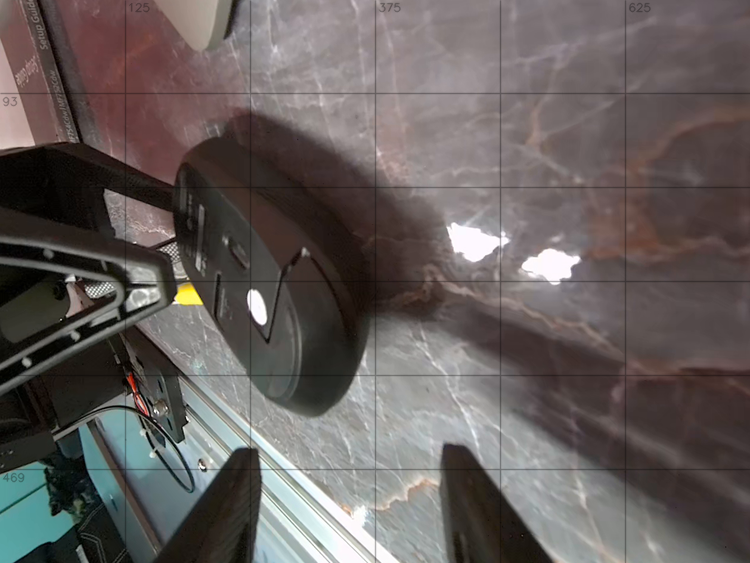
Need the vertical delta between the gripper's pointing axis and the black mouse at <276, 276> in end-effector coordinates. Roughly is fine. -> 3 cm up
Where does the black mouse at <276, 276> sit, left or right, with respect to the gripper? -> left
